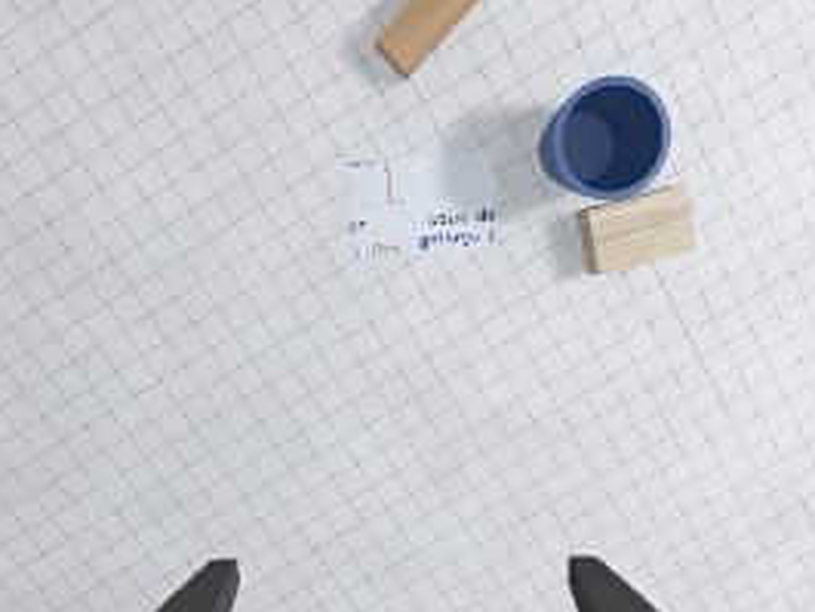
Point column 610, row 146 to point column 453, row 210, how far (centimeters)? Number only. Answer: 9.7
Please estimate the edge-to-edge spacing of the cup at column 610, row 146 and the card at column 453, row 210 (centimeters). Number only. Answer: 2.6
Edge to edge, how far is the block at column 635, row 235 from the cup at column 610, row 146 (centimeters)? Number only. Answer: 0.9
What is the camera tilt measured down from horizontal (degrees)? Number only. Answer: 81
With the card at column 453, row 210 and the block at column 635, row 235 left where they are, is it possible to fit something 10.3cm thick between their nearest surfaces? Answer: No.
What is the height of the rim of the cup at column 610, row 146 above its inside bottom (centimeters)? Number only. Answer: 5.1
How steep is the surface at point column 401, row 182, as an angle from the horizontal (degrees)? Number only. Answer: 0
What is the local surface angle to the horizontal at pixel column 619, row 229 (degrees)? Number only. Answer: 0
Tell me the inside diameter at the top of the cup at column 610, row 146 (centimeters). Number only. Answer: 5.2
